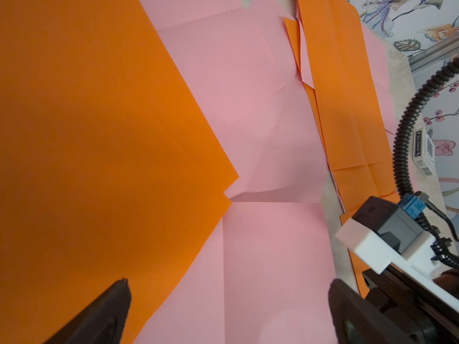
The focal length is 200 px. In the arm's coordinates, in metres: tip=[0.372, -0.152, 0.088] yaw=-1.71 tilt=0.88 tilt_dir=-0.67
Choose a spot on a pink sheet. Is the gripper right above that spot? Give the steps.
Pink sheet: pixel (280, 274)
Spot straight below the gripper: (180, 270)
Gap right in the image ≈ 0.104 m
Gap up in the image ≈ -0.013 m
Image right, in the arm's axes = (cos(yaw), sin(yaw)) = (cos(-1.71), sin(-1.71)) = (-0.139, -0.990)
Image up, in the arm's axes = (-sin(yaw), cos(yaw)) = (0.990, -0.139)
Move = gap right × image right + gap up × image up = 0.104 × (-0.139, -0.990) + (-0.013) × (0.990, -0.139) = (-0.027, -0.101) m
Goal = tip + move = (0.372, -0.152) + (-0.027, -0.101) = (0.345, -0.253) m
Distance to move = √((-0.027)² + (-0.101)²) = 0.105 m
Lined up (within 0.02 m)? 0.105 ≥ 0.02, so no
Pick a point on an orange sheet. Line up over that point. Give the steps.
Orange sheet: pixel (90, 173)
Spot straight below the gripper: (180, 270)
Gap right in the image ≈ -0.066 m
Gap up in the image ≈ 0.061 m
Image right, in the arm's axes = (cos(yaw), sin(yaw)) = (cos(-1.71), sin(-1.71)) = (-0.139, -0.990)
Image up, in the arm's axes = (-sin(yaw), cos(yaw)) = (0.990, -0.139)
Move = gap right × image right + gap up × image up = -0.066 × (-0.139, -0.990) + 0.061 × (0.990, -0.139) = (0.070, 0.057) m
Goal = tip + move = (0.372, -0.152) + (0.070, 0.057) = (0.442, -0.095) m
Distance to move = √(0.070² + 0.057²) = 0.090 m
Lined up to begin with (within 0.02 m)? 0.090 ≥ 0.02, so no
